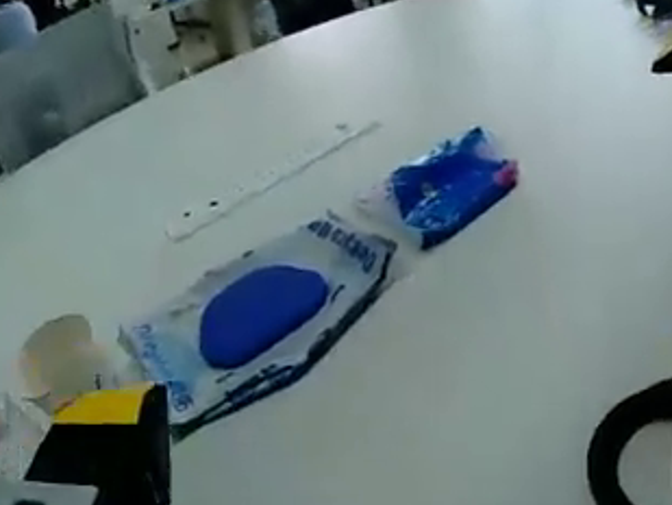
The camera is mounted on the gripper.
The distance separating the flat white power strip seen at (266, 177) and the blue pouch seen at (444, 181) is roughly 216 mm.
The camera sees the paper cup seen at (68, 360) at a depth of 261 mm.
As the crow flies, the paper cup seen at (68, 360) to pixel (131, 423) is 215 mm.
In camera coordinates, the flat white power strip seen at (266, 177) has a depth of 531 mm.
